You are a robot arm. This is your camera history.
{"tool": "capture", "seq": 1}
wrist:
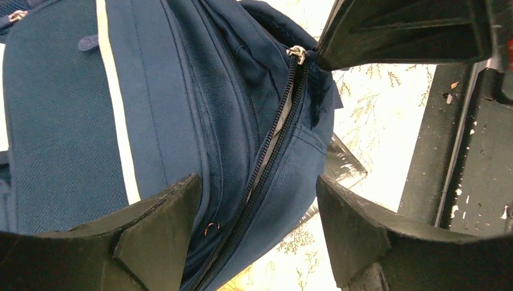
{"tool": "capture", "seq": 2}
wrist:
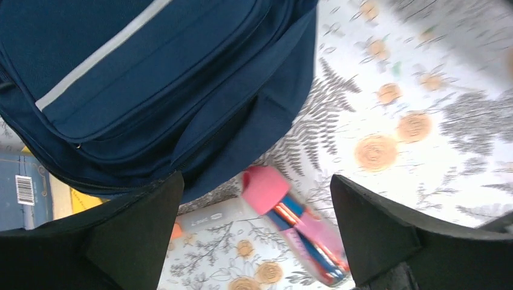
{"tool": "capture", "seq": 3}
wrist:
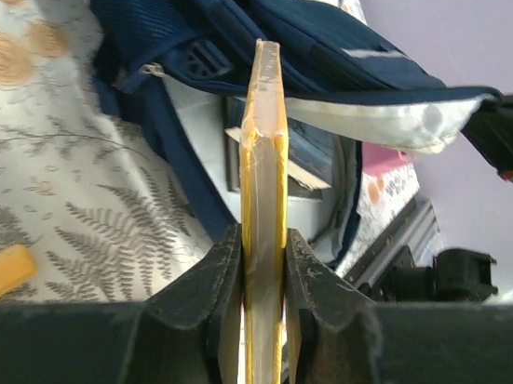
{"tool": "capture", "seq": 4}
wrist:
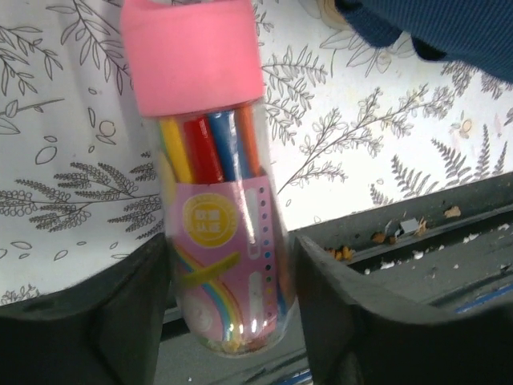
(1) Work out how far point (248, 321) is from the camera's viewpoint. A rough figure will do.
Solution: 12 centimetres.
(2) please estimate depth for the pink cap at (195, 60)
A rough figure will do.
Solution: 9 centimetres.
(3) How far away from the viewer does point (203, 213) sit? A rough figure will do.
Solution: 11 centimetres.
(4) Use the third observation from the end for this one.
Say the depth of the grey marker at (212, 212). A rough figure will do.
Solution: 28 centimetres.
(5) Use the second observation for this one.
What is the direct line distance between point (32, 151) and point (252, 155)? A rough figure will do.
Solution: 21 centimetres.
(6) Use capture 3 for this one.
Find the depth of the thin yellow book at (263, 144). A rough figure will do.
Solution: 10 centimetres.
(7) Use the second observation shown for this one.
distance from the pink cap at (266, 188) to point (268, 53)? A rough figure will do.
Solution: 12 centimetres.
